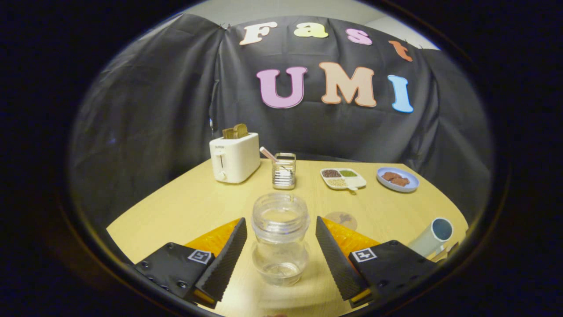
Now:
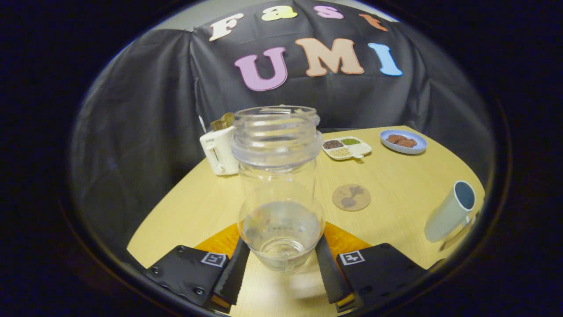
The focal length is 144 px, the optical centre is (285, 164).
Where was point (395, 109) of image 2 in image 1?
[397, 146]
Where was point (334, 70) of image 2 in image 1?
[348, 100]
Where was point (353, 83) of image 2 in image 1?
[363, 116]
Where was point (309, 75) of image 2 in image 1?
[323, 101]
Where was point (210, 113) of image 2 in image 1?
[221, 118]
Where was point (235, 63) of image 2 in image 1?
[257, 74]
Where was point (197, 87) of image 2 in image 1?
[216, 90]
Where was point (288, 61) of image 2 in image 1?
[307, 83]
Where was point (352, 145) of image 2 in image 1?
[349, 177]
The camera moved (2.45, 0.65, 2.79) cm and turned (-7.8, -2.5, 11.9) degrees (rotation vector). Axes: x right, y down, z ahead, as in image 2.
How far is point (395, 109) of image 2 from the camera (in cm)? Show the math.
In image 1: (397, 146)
Lens distortion: too large to triangulate
Depth: about 58.6 cm
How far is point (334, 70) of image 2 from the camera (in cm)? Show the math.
In image 1: (348, 100)
Lens distortion: too large to triangulate
Depth: about 54.0 cm
